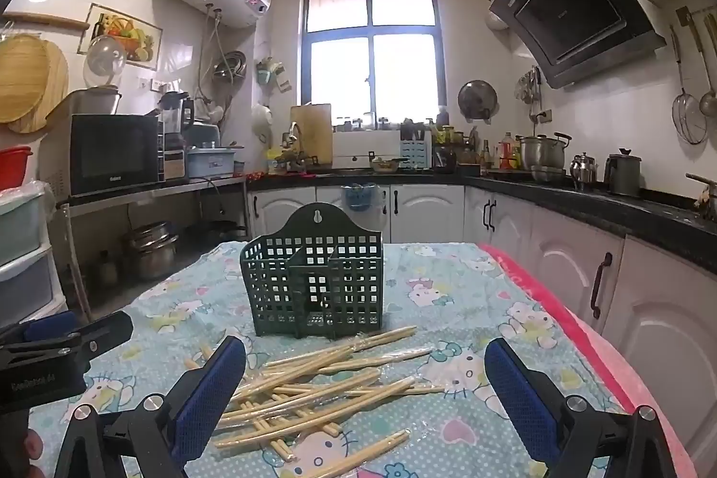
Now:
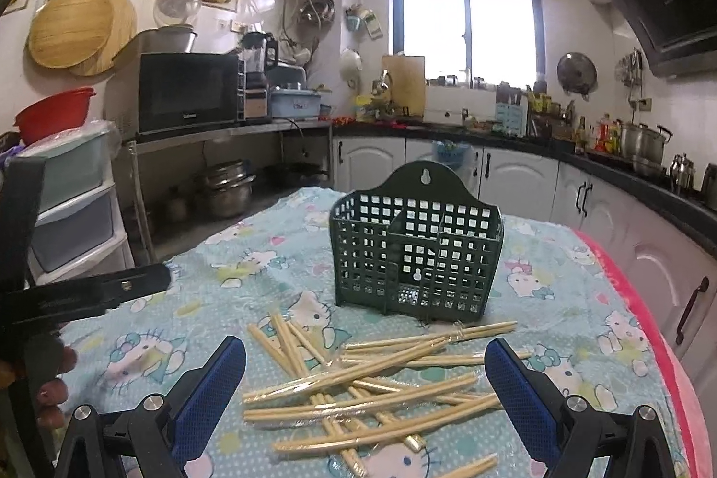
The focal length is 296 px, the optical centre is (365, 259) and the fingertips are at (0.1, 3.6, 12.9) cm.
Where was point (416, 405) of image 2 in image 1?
[329, 400]
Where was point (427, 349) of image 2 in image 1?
[335, 357]
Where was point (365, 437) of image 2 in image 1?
[288, 427]
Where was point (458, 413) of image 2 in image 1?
[364, 401]
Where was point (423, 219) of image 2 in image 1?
[320, 253]
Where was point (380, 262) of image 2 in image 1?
[288, 293]
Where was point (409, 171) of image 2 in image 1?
[303, 214]
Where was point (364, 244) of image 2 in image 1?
[273, 280]
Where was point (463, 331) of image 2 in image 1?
[366, 339]
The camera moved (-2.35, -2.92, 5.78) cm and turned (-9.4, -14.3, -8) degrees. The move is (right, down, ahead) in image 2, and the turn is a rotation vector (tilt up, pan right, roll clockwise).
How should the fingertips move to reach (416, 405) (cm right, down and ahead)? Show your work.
Match in image 1: (329, 400)
Lens distortion: large, but it has little effect on this depth
With the camera's turn undone = (329, 400) rotated by (9.4, 14.3, 8) degrees = (388, 343)
Shift in y = 343 - 405 = -62 px
Pixels from centre = 343 - 259 = 84 px
Depth = (focal length × move down - pixels from centre × move ahead) / shift = (296 × (-2.92) - 84 × 5.78) / (-62) = (-864.32 - 485.52) / (-62) = -1349.84 / (-62) = 21.8 cm
Right of the camera ≈ 4.2 cm
Down from the camera ≈ 11.9 cm
From the fingertips = (right, down, depth) - fingertips = (4.2, 11.9, 21.8) - (0.1, 3.6, 12.9) = (4.1, 8.3, 8.9) cm
Is that point where the fingertips would close? no
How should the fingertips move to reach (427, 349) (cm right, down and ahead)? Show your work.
Match in image 1: (335, 357)
Lens distortion: small
With the camera's turn undone = (335, 357) rotated by (9.4, 14.3, 8) degrees = (399, 306)
Shift in y = 306 - 349 = -43 px
Pixels from centre = 306 - 259 = 47 px
Depth = (focal length × move down - pixels from centre × move ahead) / shift = (296 × (-2.92) - 47 × 5.78) / (-43) = (-864.32 - 271.66) / (-43) = -1135.98 / (-43) = 26.4 cm
Right of the camera ≈ 5.9 cm
Down from the camera ≈ 8.5 cm
From the fingertips = (right, down, depth) - fingertips = (5.9, 8.5, 26.4) - (0.1, 3.6, 12.9) = (5.8, 4.9, 13.5) cm
Is that point where the fingertips would close? no
